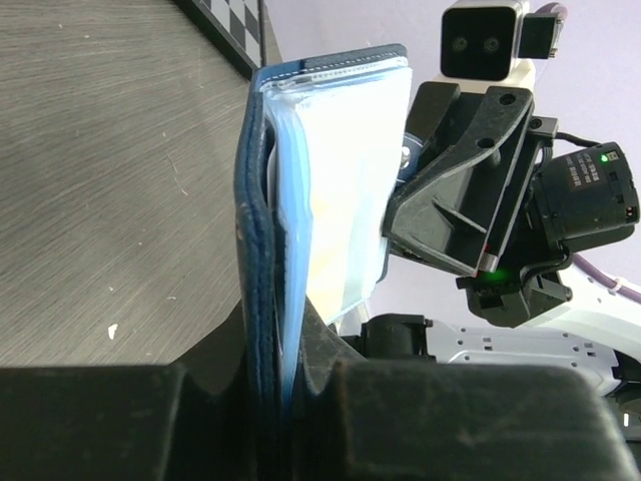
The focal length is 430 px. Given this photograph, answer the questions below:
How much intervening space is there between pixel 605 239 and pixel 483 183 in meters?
0.143

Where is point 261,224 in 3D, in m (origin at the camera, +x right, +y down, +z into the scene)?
(-0.010, -0.003, 0.075)

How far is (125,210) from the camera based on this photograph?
0.977 ft

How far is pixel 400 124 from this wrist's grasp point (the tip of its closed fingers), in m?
0.076

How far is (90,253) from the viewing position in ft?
0.861

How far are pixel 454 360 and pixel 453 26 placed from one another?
0.354 meters

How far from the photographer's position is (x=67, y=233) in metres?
0.248

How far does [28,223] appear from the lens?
0.738 feet

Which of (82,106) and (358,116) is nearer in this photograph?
(358,116)

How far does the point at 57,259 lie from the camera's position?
0.784 feet

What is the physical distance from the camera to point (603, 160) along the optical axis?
0.961 ft

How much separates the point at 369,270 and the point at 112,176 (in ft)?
0.674

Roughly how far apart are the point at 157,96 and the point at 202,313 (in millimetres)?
188

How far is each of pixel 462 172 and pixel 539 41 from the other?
0.099 m

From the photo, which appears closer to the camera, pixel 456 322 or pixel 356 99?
pixel 356 99

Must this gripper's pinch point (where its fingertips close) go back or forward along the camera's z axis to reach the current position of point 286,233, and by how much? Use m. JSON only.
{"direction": "back", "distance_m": 0.072}

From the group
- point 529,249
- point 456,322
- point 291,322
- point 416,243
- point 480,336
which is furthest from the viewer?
point 456,322

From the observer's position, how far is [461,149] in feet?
0.704

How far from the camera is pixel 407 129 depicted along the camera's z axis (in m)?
0.242

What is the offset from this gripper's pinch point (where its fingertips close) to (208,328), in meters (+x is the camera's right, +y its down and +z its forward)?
(-0.081, 0.058, 0.223)

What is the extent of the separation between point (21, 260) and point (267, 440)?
8.22 inches

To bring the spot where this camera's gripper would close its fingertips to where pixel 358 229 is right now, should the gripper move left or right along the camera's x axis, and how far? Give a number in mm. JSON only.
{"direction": "right", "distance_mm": 31}

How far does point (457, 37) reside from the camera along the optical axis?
26.4 cm

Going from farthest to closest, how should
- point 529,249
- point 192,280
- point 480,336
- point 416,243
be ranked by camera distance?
point 480,336
point 192,280
point 529,249
point 416,243

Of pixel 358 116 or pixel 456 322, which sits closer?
pixel 358 116

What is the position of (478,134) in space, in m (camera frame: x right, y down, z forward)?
(0.078, -0.053, 0.223)

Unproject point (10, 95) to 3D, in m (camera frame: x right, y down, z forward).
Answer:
(-0.174, -0.082, 0.227)
